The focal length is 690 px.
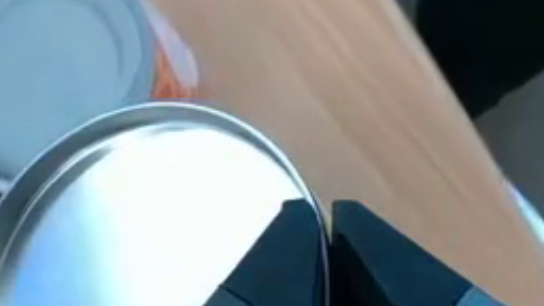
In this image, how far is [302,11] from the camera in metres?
0.22

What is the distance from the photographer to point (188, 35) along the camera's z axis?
0.722 feet

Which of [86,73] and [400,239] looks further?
[86,73]

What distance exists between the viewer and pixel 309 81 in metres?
0.22

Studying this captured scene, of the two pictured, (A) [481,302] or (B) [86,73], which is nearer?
(A) [481,302]

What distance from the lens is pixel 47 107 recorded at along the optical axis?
0.18 m

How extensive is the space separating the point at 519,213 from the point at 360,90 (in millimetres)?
61

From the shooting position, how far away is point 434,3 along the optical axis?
624mm

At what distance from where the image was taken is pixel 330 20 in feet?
0.71

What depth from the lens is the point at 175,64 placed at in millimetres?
200

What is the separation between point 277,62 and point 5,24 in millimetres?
82

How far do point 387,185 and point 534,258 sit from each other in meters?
0.05

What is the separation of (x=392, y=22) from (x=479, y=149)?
4.8 cm

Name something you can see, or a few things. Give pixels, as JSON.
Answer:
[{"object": "can lid", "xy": [130, 234]}]

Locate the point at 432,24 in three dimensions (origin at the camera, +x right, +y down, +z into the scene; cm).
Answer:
(14.8, -12.0, 63.5)

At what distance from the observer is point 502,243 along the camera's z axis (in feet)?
0.69

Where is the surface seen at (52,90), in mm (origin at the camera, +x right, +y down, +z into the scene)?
(-57, -16, 177)

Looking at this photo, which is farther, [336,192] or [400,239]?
[336,192]
